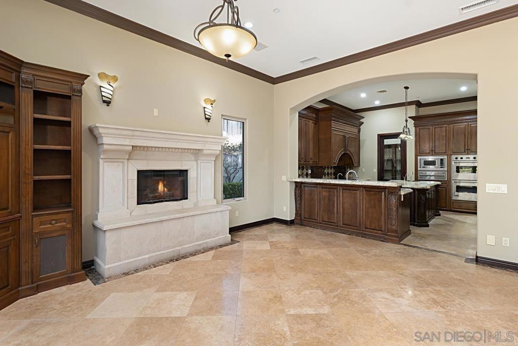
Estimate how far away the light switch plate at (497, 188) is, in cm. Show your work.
Opposite edges: (485, 187), (507, 189)
Real size ≈ 30.6 cm
Apparent size = √((507 − 485)² + (189 − 187)²) = 22 px
Focal length ≈ 240 px
Depth = focal length × real size / apparent size = 240 × 30.6 / 22 = 333.8 cm
